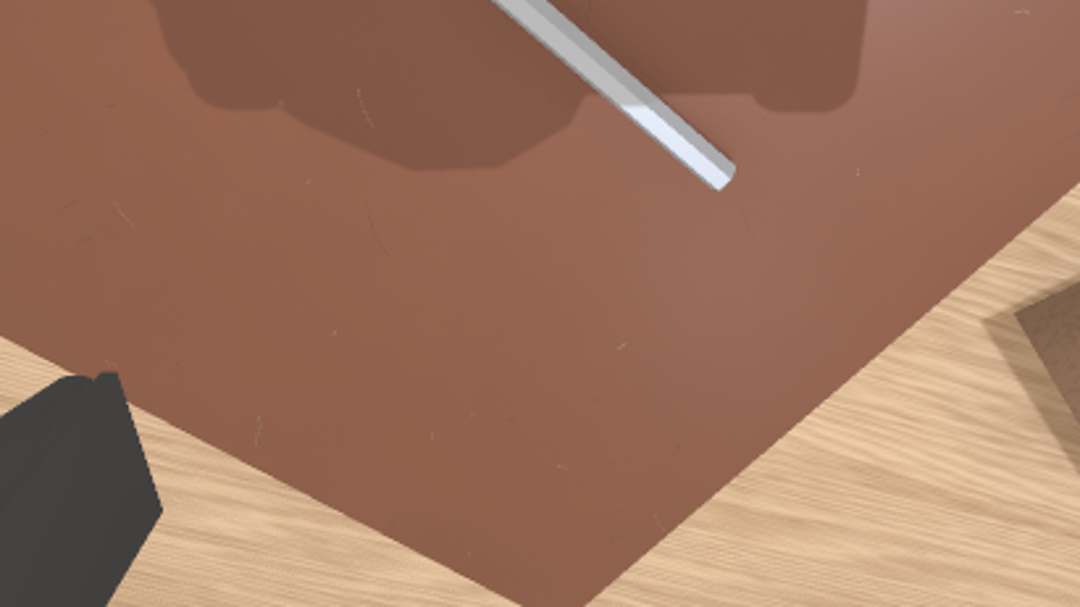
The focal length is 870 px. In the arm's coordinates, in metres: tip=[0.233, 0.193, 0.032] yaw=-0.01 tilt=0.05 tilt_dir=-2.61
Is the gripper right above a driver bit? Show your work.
Driver bit: at (603, 72)
Going straight down, the gripper lands at: (647, 27)
Offset right in the image ≈ -0.010 m
Offset up in the image ≈ -0.008 m
Image right, in the arm's axes = (cos(yaw), sin(yaw)) = (cos(-0.01), sin(-0.01)) = (1.000, -0.010)
Image up, in the arm's axes = (-sin(yaw), cos(yaw)) = (0.010, 1.000)
Move = offset right × image right + offset up × image up = -0.010 × (1.000, -0.010) + (-0.008) × (0.010, 1.000) = (-0.010, -0.008) m
Goal = tip + move = (0.233, 0.193) + (-0.010, -0.008) = (0.223, 0.185) m
Distance to move = √((-0.010)² + (-0.008)²) = 0.013 m
Lined up (within 0.02 m)? 0.013 < 0.02, so yes
